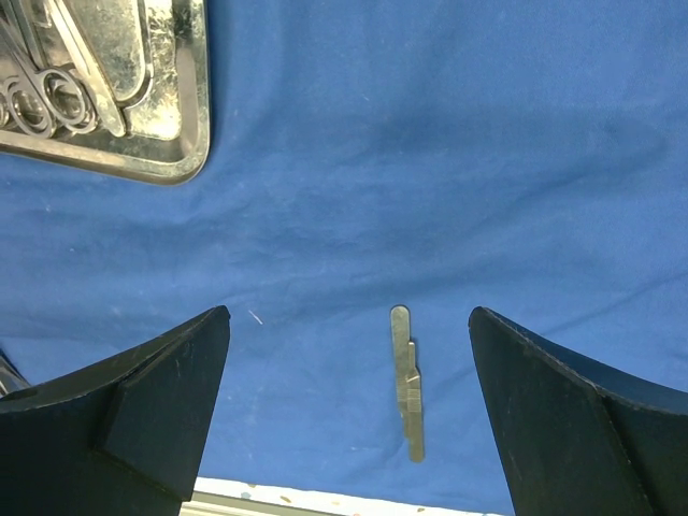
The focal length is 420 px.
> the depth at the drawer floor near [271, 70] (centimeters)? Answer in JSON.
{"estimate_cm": null}
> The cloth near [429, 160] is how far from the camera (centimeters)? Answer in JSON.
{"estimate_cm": 20.6}
